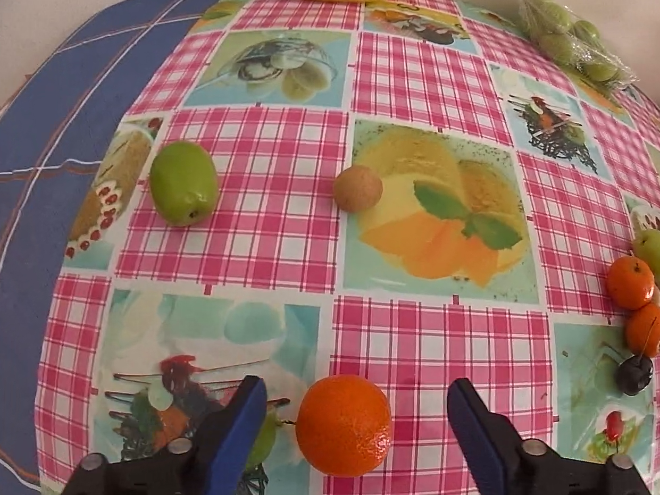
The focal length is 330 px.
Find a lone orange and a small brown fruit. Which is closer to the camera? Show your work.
Lone orange: at (344, 424), depth ~ 10.7 cm
Small brown fruit: at (357, 188), depth ~ 15.5 cm
Comparison: 10.7 < 15.5
Closer to the camera: lone orange
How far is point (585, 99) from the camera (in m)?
0.262
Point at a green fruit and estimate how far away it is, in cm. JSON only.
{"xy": [183, 182], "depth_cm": 13.6}
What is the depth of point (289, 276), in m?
0.158
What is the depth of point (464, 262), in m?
0.173
